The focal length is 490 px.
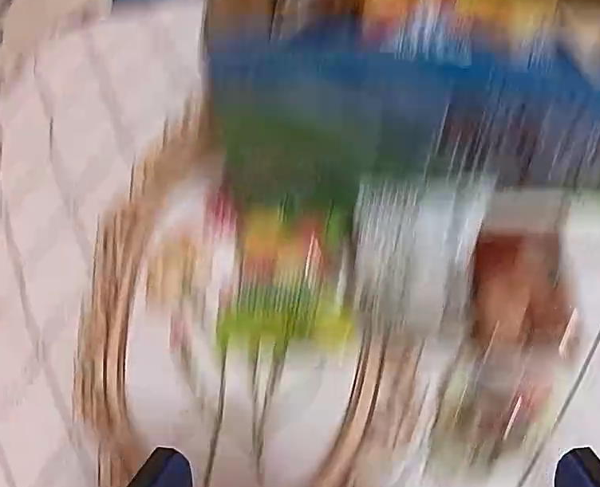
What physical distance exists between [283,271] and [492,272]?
0.11 metres

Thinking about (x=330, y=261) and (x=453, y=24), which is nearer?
(x=330, y=261)

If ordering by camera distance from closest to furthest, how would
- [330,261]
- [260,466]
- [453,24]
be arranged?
1. [260,466]
2. [330,261]
3. [453,24]

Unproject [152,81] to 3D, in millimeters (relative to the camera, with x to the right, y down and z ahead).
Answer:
(-115, -126, 355)

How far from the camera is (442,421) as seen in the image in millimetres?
227

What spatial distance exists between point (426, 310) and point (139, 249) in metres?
0.17

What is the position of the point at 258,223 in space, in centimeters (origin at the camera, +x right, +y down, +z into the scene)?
(-2.3, -1.2, 28.1)

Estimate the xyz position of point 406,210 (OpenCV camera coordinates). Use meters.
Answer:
(0.057, -0.018, 0.262)

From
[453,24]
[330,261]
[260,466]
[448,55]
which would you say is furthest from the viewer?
[453,24]

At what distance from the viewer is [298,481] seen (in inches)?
8.93

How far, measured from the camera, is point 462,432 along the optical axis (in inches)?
8.71

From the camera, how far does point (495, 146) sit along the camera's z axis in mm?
233

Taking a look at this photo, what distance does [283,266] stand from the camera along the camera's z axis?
27.1 cm

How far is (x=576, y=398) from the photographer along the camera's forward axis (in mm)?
215

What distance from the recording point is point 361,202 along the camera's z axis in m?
0.27

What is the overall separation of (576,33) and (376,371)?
0.31m

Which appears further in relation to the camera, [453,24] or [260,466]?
[453,24]

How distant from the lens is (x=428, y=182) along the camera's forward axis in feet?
0.86

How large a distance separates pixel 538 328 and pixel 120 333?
23.3 cm

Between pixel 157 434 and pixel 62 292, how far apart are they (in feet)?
0.37

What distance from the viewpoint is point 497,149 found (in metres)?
0.23

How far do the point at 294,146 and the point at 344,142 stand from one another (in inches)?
0.97

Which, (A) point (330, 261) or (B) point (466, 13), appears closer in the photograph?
(A) point (330, 261)
